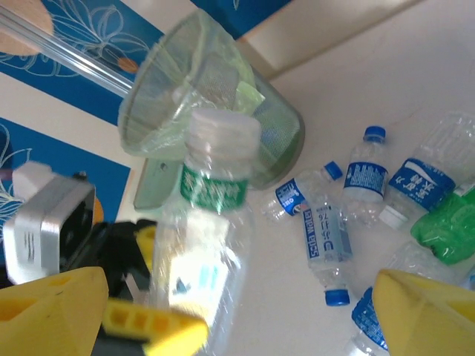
So that the arms' paths don't cross, which object should the left-hand arm in the image handle, the green bottle at (446, 230) or the ribbed white cap at (217, 130)? Answer: The ribbed white cap
In the camera's view, which way would the green bottle at (446, 230) need to slide to line up with the ribbed white cap at (217, 130): right or left? Answer: Left
